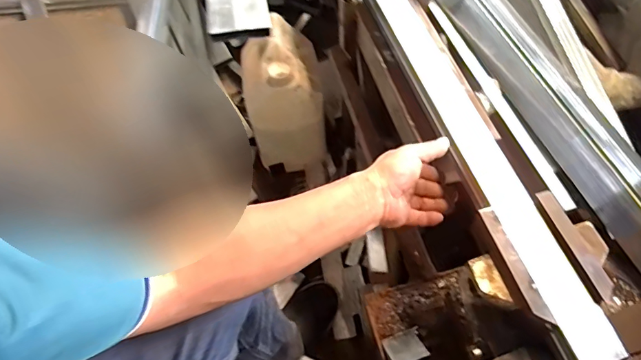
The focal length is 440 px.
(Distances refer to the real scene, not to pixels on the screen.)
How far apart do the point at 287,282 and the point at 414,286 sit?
0.413 m

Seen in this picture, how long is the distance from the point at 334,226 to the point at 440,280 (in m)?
0.283

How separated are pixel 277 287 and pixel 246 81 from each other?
0.466 m

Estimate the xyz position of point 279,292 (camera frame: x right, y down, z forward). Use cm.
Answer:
(-8.9, 24.9, 99.8)

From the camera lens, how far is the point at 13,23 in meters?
1.618

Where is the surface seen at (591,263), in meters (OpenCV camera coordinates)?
(0.285, 0.088, 0.448)

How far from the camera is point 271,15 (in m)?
0.963

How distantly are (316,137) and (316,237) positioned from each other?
1.873ft

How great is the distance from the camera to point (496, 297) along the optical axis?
0.453 m

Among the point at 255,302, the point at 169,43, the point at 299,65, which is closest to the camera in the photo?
the point at 255,302

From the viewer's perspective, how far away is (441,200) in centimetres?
57.5

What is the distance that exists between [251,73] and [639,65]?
0.785 meters

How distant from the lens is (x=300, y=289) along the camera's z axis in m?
0.968

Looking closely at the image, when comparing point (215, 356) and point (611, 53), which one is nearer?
point (215, 356)

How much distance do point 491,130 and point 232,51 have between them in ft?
3.033

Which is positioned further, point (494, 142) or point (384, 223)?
point (494, 142)

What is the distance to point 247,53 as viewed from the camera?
1015mm

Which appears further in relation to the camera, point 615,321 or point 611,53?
point 611,53

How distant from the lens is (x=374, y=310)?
649 mm

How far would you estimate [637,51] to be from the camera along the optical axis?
31.22 inches

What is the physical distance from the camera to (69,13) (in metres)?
1.639

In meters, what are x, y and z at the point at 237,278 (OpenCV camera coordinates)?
(-0.081, 0.096, 0.438)

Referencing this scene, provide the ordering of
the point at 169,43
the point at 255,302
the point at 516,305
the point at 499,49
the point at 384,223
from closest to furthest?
the point at 516,305 → the point at 384,223 → the point at 255,302 → the point at 499,49 → the point at 169,43
